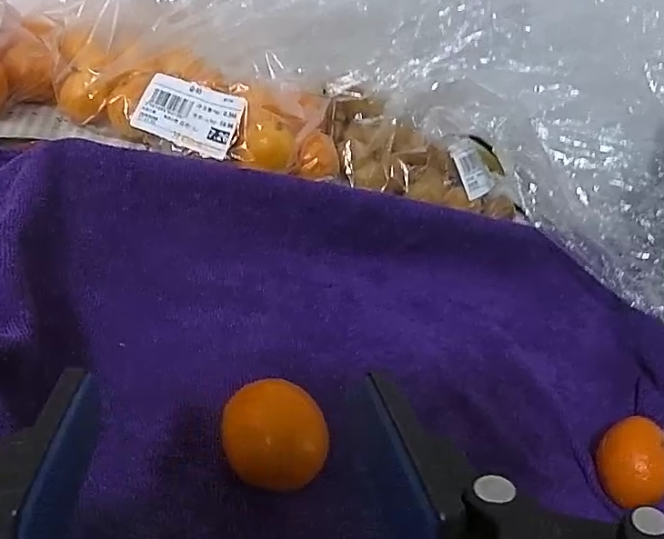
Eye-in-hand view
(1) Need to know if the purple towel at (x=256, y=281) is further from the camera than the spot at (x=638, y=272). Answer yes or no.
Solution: no
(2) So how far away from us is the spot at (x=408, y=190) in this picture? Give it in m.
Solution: approximately 0.318 meters
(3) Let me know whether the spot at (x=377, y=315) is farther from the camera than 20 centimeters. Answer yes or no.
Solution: yes
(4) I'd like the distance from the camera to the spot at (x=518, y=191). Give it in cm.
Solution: approximately 31.0 centimeters
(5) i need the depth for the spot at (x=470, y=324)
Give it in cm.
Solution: approximately 27.1 centimeters
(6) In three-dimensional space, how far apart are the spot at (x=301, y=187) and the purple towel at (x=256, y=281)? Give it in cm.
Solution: approximately 4.8 centimeters
